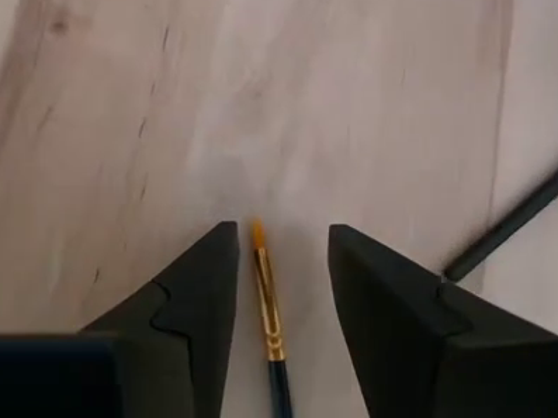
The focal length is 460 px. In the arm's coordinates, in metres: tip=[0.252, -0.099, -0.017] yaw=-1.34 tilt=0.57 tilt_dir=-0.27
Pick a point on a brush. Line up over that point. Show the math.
Brush: pixel (267, 313)
Spot straight below the gripper: (284, 248)
Gap right in the picture ~ -0.007 m
Gap up in the picture ~ -0.014 m
Picture right, in the arm's axes = (cos(yaw), sin(yaw)) = (cos(-1.34), sin(-1.34)) = (0.229, -0.973)
Picture up, in the arm's axes = (-sin(yaw), cos(yaw)) = (0.973, 0.229)
Move = gap right * picture right + gap up * picture up = -0.007 * (0.229, -0.973) + (-0.014) * (0.973, 0.229) = (-0.015, 0.004) m
Goal = tip + move = (0.252, -0.099) + (-0.015, 0.004) = (0.237, -0.095) m
Distance to move = sqrt((-0.015)**2 + 0.004**2) = 0.016 m
Lined up already (within 0.02 m)? 0.016 < 0.02, so yes
